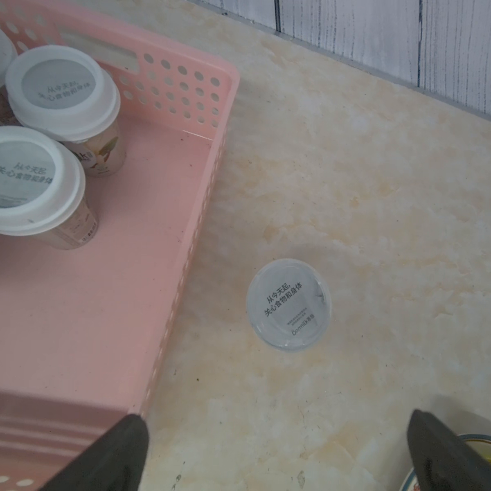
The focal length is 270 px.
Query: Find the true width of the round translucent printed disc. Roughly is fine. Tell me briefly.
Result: Something like 7 centimetres.
